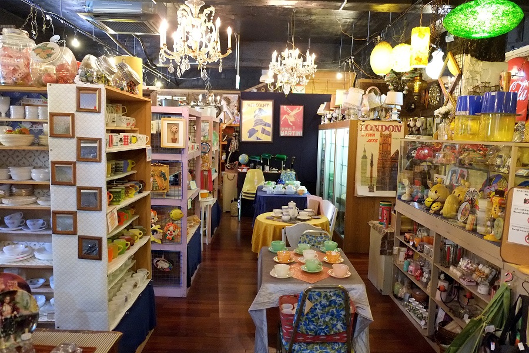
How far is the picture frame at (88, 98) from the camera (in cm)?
223.3
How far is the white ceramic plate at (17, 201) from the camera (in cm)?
253.2
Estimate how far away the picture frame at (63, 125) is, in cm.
207.8
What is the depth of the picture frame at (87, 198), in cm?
223.1
